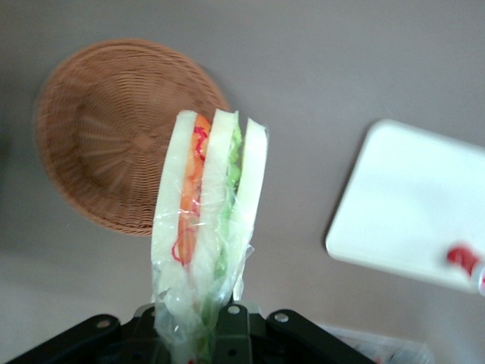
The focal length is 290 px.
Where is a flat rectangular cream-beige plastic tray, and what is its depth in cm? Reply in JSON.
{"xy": [409, 212], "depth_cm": 53.4}
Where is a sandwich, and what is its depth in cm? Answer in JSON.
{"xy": [208, 227], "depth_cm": 12.1}
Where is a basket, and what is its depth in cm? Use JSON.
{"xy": [114, 136], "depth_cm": 47.0}
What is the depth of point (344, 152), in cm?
49.6
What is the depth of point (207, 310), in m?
0.112
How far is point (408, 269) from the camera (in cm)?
57.0
